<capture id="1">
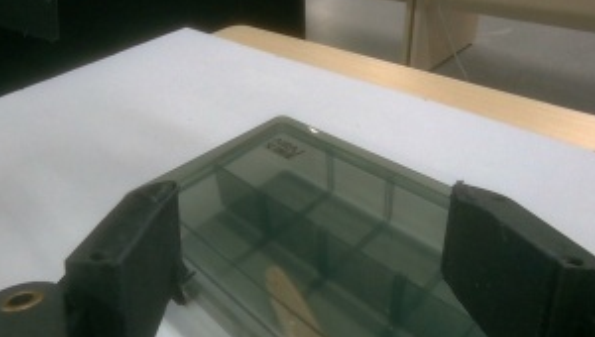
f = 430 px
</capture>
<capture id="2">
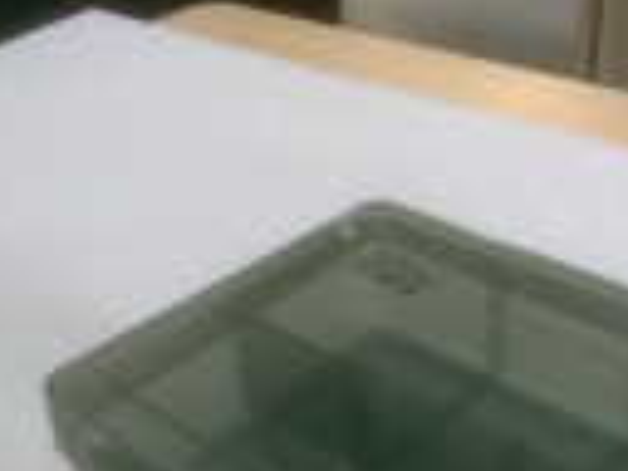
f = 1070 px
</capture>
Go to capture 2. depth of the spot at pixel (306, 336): 0.333 metres
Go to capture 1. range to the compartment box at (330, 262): 0.237 metres
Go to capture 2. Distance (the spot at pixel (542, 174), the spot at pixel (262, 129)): 0.133 metres
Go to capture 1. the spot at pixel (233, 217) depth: 0.293 metres
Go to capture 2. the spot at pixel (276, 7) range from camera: 1.569 metres
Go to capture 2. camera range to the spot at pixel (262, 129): 0.508 metres
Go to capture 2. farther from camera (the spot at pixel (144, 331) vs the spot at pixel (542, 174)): the spot at pixel (542, 174)
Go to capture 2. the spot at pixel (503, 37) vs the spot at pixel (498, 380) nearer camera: the spot at pixel (498, 380)
